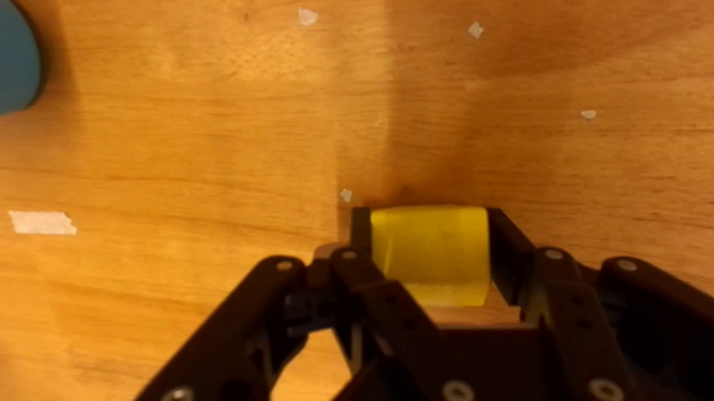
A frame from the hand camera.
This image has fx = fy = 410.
Measured in 3D, the distance from the point at (207, 267) to the point at (204, 247) is 1.2 centimeters.
Measured in 3D, the distance from the point at (300, 178) to the point at (86, 228) is 12.7 centimeters.
Measured in 3D, the distance from the point at (246, 67) to the point at (268, 182) is 5.1 centimeters.
The point at (86, 228) appears at a camera distance of 21.8 centimeters.
The distance from the camera to the point at (268, 182) comes out to 18.7 centimeters.
Of the point at (246, 67) and the point at (207, 267), nearest the camera position is the point at (246, 67).
Measured from the camera, the point at (204, 247) is 20.6 centimeters away.
